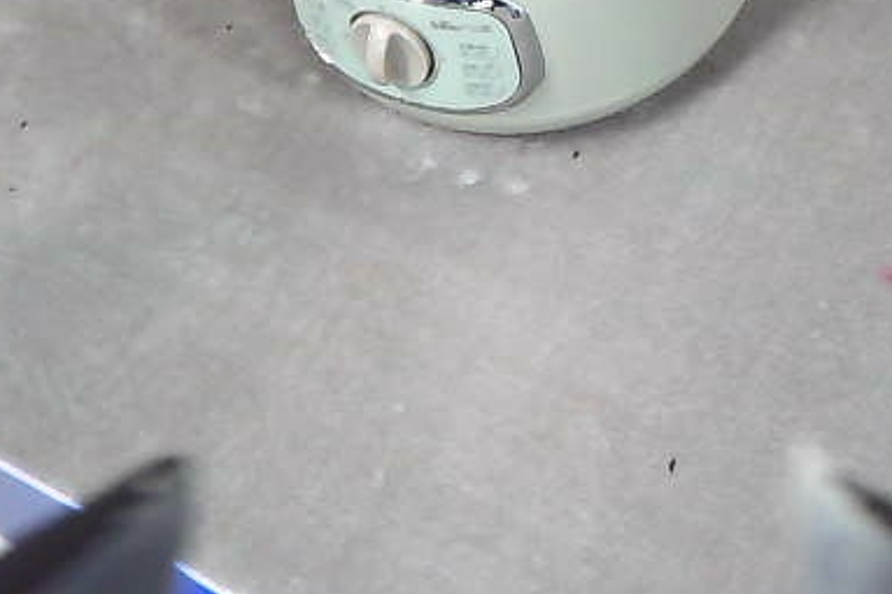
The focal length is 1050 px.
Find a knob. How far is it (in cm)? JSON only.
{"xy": [392, 50], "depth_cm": 44.6}
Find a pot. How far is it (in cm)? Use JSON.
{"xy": [471, 19], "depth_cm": 42.8}
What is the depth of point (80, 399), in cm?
48.4
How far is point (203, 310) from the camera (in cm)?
49.9
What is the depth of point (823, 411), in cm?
44.4
